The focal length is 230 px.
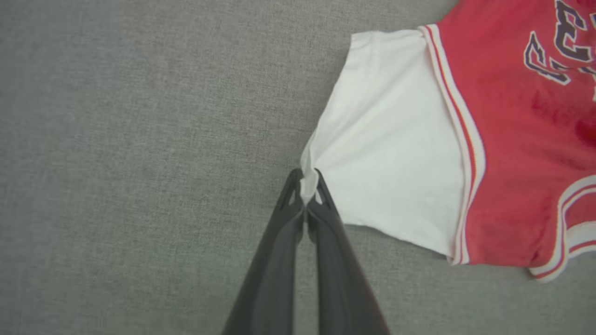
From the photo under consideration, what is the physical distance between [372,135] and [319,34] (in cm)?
8.5

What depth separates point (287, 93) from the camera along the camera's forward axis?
15.2 centimetres

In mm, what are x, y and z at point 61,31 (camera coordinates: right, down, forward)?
(-168, -92, 151)

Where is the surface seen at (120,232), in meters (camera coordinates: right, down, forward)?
(-0.102, 0.042, 0.129)

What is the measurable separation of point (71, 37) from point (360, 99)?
0.669 ft

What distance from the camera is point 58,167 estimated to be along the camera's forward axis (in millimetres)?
131

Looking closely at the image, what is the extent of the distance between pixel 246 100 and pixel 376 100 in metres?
0.085

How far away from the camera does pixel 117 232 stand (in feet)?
0.421

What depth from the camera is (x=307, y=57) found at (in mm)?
159

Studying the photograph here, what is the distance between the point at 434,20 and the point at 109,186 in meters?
0.262

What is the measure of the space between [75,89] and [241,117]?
11.0cm

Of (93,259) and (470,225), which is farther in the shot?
(470,225)

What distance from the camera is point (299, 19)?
0.544ft

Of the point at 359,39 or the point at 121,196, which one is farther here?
the point at 359,39

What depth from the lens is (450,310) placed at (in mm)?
141

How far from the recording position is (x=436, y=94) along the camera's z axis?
0.513 feet

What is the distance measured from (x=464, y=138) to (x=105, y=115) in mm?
234

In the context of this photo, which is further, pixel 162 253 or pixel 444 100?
pixel 444 100

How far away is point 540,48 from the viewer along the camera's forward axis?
17.6 centimetres

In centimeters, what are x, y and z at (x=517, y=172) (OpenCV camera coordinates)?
(15.2, 0.8, 15.0)

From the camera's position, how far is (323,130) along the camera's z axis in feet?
0.451
